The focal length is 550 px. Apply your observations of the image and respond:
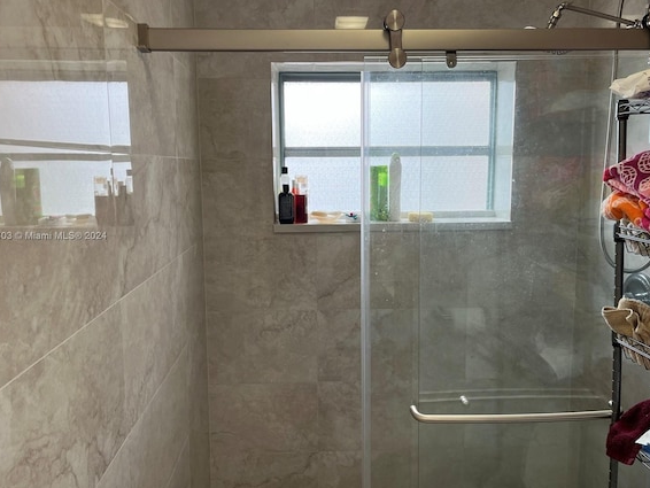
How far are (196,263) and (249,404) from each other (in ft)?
2.11

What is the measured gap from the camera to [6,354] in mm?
729

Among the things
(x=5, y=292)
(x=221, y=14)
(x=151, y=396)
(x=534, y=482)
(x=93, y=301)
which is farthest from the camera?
(x=221, y=14)

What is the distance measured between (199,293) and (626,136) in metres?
1.50

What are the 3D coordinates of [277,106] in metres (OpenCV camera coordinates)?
(-0.20, -0.57, 2.28)

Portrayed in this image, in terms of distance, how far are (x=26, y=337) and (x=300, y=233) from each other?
1412 mm

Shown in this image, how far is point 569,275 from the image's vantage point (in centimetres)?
162

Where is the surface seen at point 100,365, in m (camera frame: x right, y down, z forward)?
(-0.43, 0.23, 1.06)

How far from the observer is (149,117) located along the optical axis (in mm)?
1417

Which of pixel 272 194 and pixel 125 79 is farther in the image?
pixel 272 194

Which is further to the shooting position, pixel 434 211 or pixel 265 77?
pixel 265 77

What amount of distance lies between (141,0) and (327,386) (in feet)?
5.07

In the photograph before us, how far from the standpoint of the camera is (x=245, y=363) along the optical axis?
222 centimetres

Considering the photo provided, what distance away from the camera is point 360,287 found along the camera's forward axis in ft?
7.20

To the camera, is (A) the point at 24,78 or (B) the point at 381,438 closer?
(A) the point at 24,78

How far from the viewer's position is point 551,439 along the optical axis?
169 cm

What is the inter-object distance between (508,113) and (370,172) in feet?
1.37

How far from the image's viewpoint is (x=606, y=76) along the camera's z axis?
1.52m

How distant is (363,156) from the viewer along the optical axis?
159 cm

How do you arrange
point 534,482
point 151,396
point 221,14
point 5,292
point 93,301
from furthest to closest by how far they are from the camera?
point 221,14, point 534,482, point 151,396, point 93,301, point 5,292

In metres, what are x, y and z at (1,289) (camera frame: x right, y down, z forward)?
(-0.42, 0.06, 0.72)

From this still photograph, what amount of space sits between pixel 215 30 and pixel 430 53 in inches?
22.7

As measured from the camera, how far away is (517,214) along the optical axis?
1.59 meters
